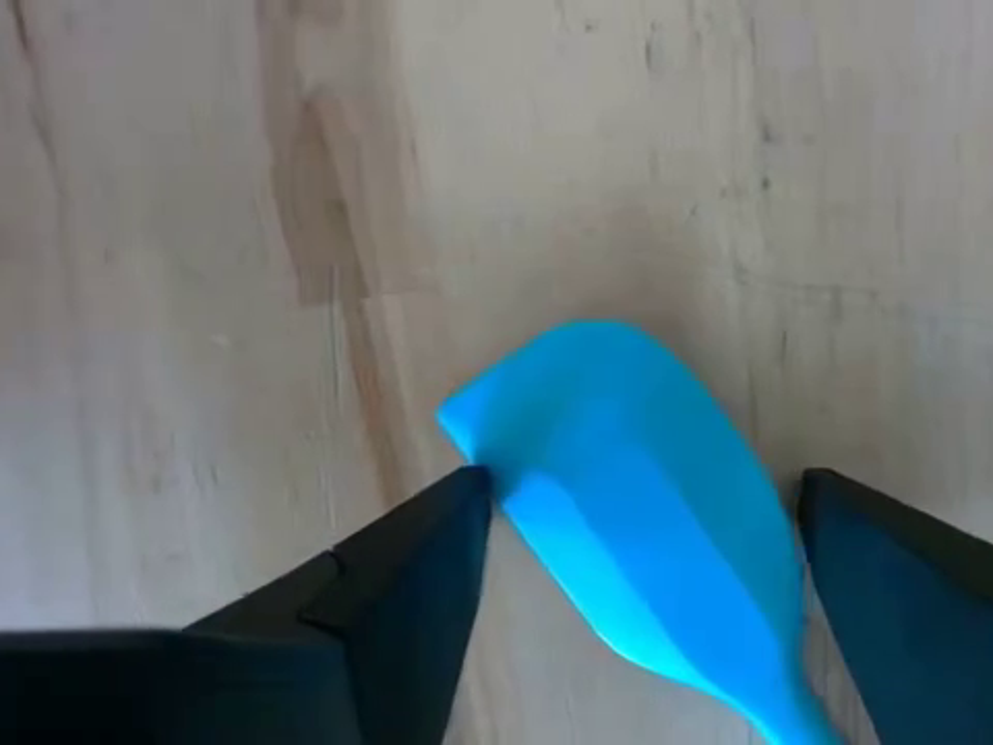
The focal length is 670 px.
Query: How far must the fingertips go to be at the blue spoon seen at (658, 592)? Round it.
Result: 3 centimetres.
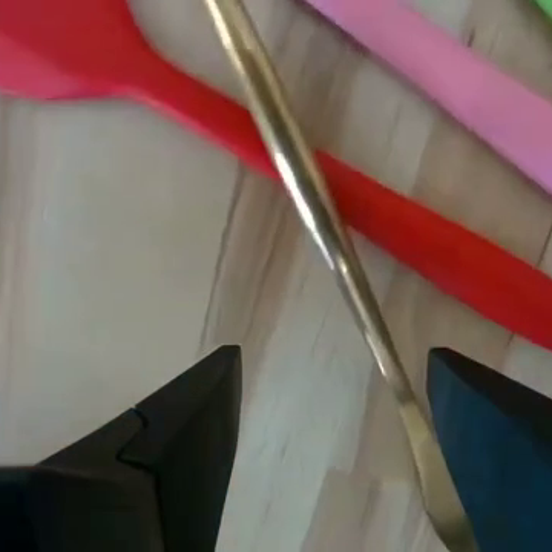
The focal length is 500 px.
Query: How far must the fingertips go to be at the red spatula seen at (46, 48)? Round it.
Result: 9 centimetres.
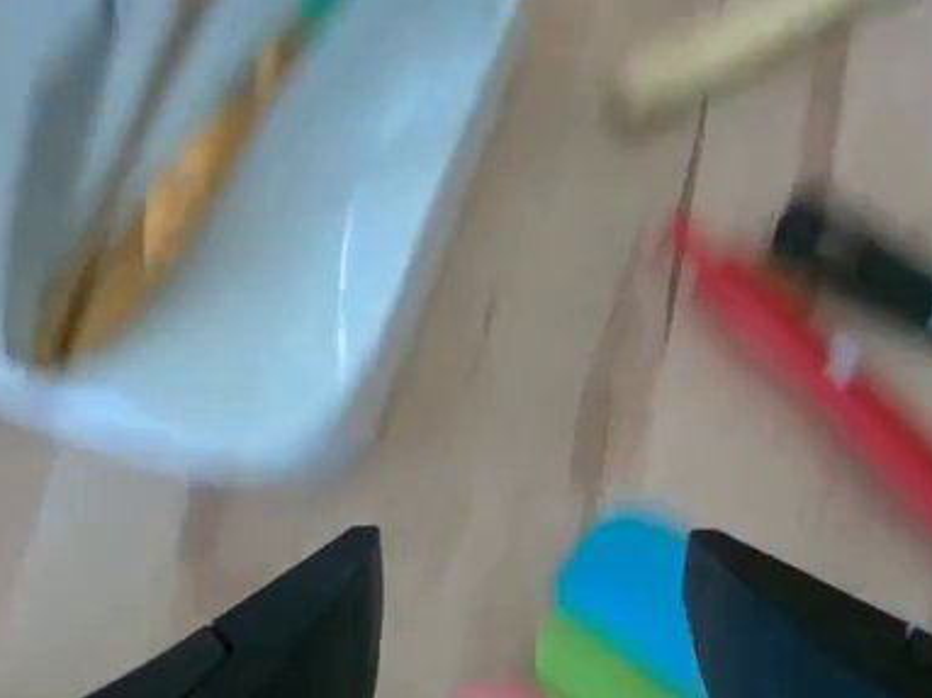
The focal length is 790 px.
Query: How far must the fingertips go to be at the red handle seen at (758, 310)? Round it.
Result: 15 centimetres.
